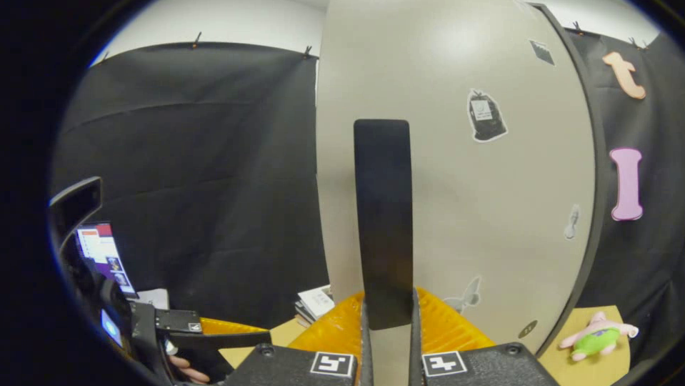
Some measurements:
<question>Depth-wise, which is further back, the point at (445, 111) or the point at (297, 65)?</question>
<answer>point at (297, 65)</answer>
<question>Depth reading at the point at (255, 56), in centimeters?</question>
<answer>82.0</answer>
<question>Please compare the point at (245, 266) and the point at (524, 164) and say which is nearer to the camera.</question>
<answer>point at (524, 164)</answer>
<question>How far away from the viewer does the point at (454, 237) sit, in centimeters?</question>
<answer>14.1</answer>
